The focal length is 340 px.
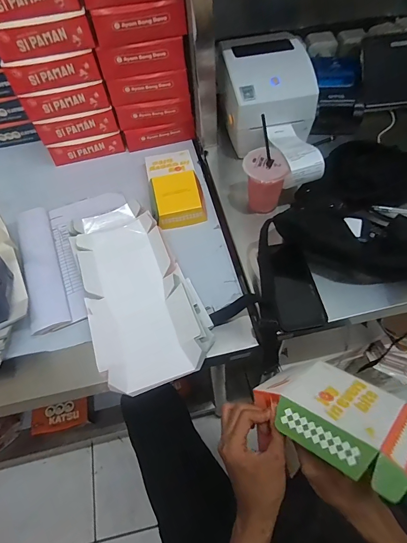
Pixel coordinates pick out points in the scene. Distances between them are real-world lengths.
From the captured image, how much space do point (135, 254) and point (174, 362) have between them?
0.228m

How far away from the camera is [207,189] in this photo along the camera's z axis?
791mm

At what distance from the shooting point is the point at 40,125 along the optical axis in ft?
2.549

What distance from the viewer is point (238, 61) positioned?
2.351 ft

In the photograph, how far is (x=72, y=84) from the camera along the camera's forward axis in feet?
2.373

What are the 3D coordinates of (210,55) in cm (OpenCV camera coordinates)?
(1.4, -42.2, 67.3)

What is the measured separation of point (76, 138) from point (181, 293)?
0.501m

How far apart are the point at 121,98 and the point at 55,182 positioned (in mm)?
264

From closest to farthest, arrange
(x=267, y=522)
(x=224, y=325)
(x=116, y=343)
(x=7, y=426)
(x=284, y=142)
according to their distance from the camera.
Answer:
1. (x=267, y=522)
2. (x=116, y=343)
3. (x=224, y=325)
4. (x=284, y=142)
5. (x=7, y=426)

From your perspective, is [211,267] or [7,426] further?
[7,426]

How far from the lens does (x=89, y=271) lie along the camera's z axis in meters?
0.638

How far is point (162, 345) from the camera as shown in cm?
56.6

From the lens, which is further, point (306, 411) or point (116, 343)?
point (116, 343)

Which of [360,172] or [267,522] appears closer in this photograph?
[267,522]

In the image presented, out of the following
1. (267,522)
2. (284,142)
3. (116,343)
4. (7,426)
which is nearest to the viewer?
(267,522)

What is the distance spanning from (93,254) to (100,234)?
0.161ft

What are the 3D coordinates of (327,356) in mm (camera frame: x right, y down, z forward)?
(323, 220, 896)

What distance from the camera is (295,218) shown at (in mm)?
623

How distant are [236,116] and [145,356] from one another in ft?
1.686

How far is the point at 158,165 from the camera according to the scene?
0.799 meters

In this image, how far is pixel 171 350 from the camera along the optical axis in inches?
22.07

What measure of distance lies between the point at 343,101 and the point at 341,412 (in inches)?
28.47

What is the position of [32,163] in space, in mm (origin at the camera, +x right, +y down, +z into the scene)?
(-437, -275, 883)
